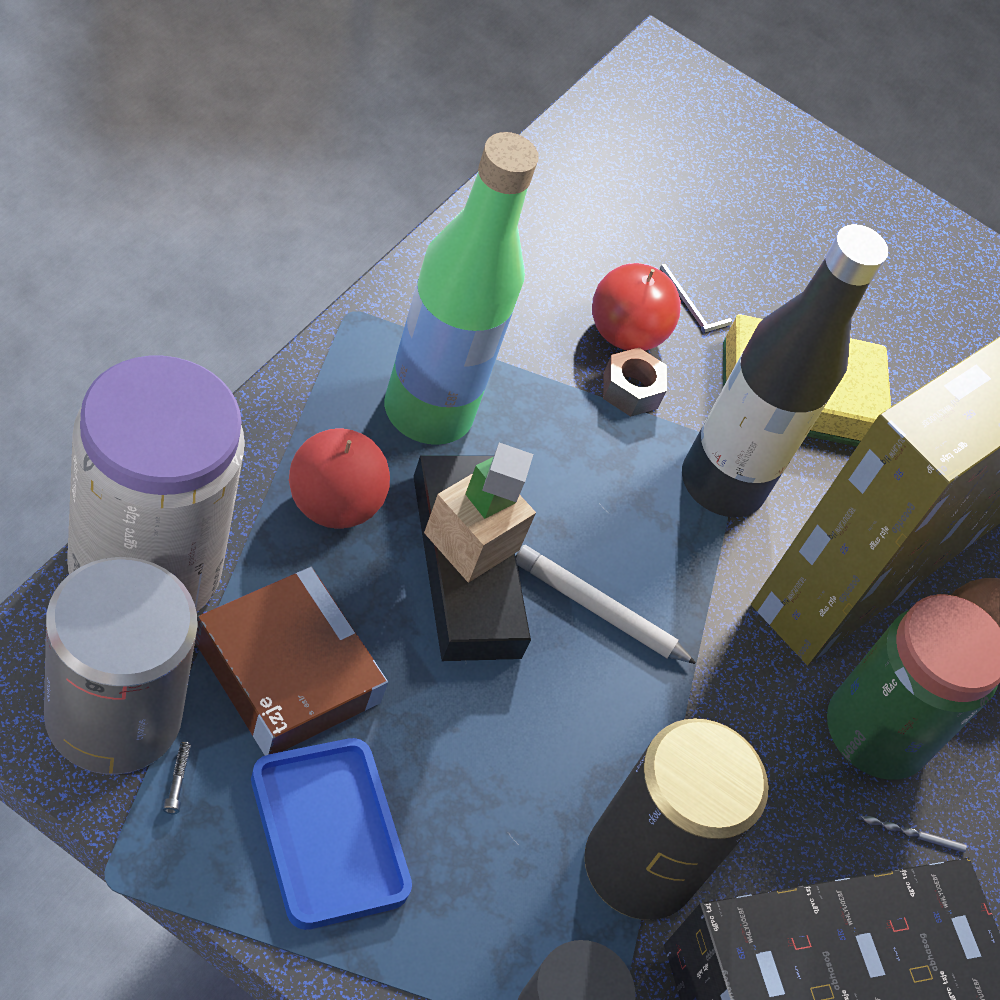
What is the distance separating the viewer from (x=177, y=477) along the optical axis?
85.6 cm

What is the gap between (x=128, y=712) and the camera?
855mm

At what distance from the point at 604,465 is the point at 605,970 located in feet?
1.184

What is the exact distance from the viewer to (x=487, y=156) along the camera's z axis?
91.6 cm

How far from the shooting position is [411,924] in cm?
90.7

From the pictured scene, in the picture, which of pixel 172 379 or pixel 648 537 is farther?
pixel 648 537

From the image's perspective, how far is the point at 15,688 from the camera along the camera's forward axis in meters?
0.933

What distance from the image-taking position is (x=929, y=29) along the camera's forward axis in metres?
2.533

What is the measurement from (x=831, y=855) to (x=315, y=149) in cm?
135.1

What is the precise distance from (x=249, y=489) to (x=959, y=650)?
0.430m

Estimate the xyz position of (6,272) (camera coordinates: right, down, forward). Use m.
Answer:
(-0.548, -0.253, 1.887)

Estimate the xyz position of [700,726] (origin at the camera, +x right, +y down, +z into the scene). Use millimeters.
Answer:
(103, 116, 874)

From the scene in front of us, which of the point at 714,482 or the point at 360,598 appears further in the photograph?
the point at 714,482

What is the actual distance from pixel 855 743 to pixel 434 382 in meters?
0.333

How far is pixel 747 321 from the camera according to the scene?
1.175m

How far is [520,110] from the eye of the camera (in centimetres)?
222.8

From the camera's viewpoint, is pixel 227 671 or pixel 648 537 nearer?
pixel 227 671
